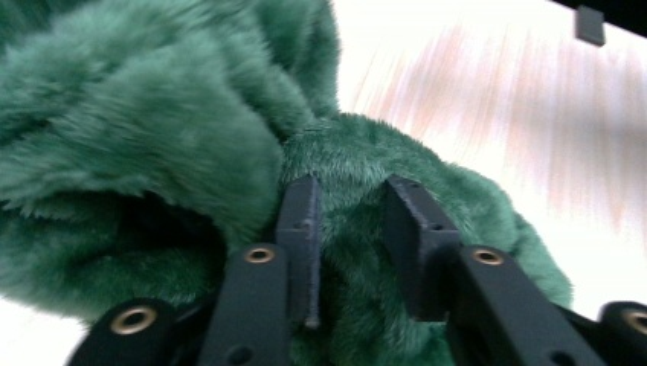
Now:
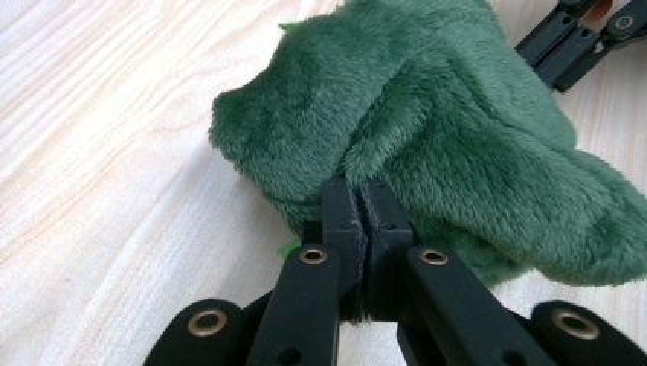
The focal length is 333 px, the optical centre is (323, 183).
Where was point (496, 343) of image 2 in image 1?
on the gripper
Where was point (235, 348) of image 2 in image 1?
on the gripper
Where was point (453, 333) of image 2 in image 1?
on the gripper
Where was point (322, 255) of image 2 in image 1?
on the gripper
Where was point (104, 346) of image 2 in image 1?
out of view
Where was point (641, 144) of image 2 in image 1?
out of view
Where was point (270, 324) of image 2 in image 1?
on the gripper
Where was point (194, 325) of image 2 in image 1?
on the gripper
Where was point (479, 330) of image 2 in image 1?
on the gripper
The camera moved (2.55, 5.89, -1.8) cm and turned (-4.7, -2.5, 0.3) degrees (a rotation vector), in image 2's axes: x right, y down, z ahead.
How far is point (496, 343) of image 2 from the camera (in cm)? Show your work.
Same point in image 1: it moves with the camera, so can't triangulate
Estimated depth ≈ 4.9 cm
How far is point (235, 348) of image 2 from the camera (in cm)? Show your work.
Same point in image 1: it moves with the camera, so can't triangulate
Estimated depth ≈ 5.2 cm
